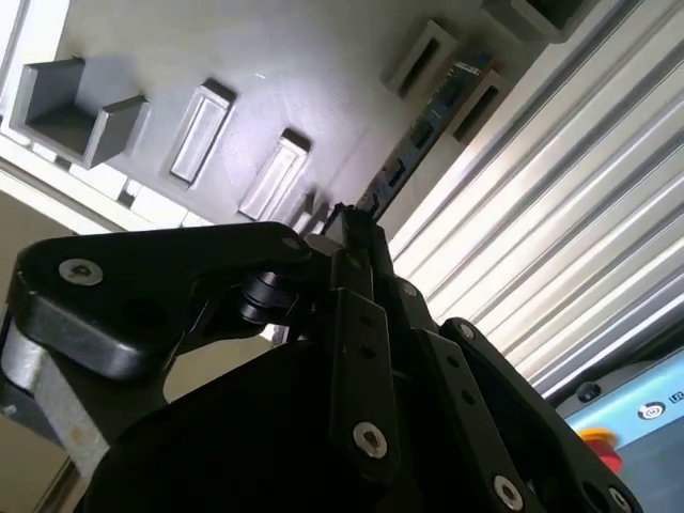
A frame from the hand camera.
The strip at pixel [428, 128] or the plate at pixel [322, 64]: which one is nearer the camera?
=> strip
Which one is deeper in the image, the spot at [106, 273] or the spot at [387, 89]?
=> spot at [387, 89]
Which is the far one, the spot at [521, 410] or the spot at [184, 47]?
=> spot at [184, 47]
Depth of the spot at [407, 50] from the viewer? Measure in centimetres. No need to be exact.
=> 21
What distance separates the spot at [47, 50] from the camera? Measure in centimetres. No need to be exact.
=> 22
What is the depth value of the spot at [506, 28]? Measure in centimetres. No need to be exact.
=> 21
